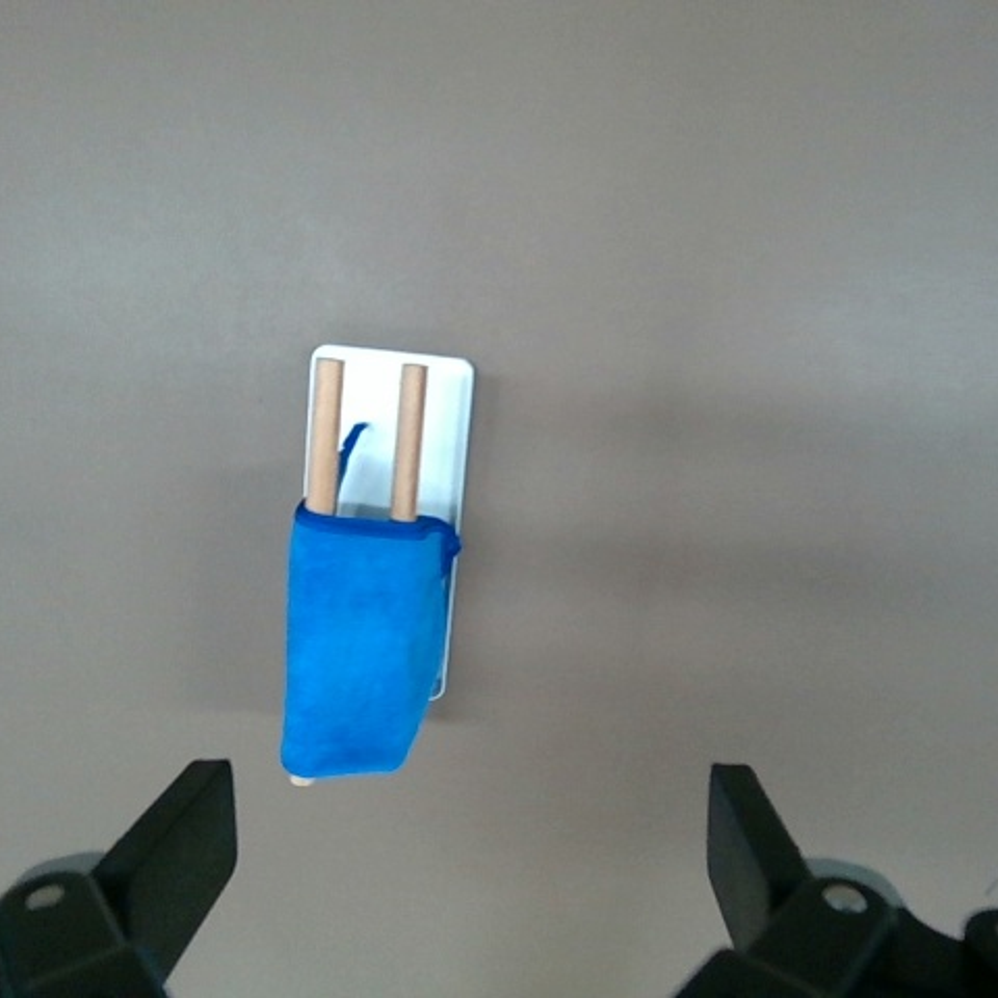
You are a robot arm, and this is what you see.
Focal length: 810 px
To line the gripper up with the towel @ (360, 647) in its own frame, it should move 8.0 centimeters left and 4.1 centimeters down.
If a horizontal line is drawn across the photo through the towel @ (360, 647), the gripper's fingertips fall below it.
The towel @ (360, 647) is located 29.7 centimeters from the end effector's fingertips.
